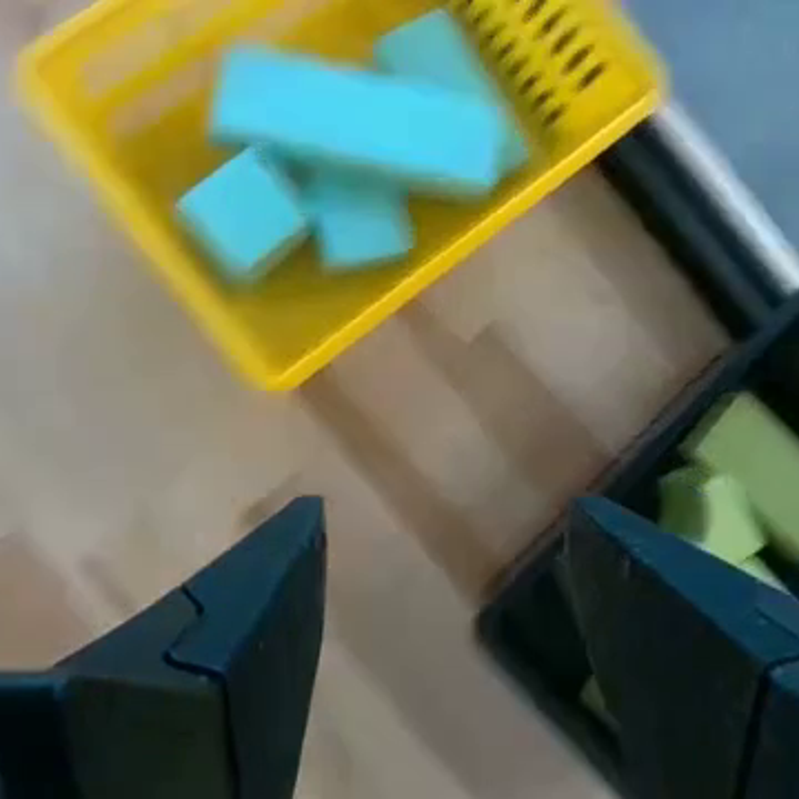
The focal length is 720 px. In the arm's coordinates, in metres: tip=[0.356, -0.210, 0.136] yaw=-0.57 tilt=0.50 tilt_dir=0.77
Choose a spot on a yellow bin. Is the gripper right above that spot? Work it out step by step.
Yellow bin: at (118, 69)
Going straight down, the gripper lands at: (365, 505)
Gap right in the picture: about -0.085 m
Gap up in the picture: about 0.142 m
Picture right, in the arm's axes = (cos(yaw), sin(yaw)) = (cos(-0.57), sin(-0.57)) = (0.842, -0.540)
Picture up, in the arm's axes = (-sin(yaw), cos(yaw)) = (0.540, 0.842)
Move = gap right * picture right + gap up * picture up = -0.085 * (0.842, -0.540) + 0.142 * (0.540, 0.842) = (0.005, 0.165) m
Target = tip + move = (0.356, -0.210) + (0.005, 0.165) = (0.361, -0.045) m
Length of the move = sqrt(0.005^2 + 0.165^2) = 0.165 m
Lined up (within 0.02 m)? 0.165 >= 0.02, so no
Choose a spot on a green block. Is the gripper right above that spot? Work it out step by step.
Green block: at (706, 509)
Going straight down, the gripper lands at: (365, 505)
Gap right in the picture: about 0.109 m
Gap up in the picture: about -0.001 m
Picture right, in the arm's axes = (cos(yaw), sin(yaw)) = (cos(-0.57), sin(-0.57)) = (0.842, -0.540)
Picture up, in the arm's axes = (-sin(yaw), cos(yaw)) = (0.540, 0.842)
Move = gap right * picture right + gap up * picture up = 0.109 * (0.842, -0.540) + (-0.001) * (0.540, 0.842) = (0.091, -0.060) m
Target = tip + move = (0.356, -0.210) + (0.091, -0.060) = (0.447, -0.270) m
Length of the move = sqrt(0.091^2 + (-0.060)^2) = 0.109 m
Lined up (within 0.02 m)? 0.109 >= 0.02, so no
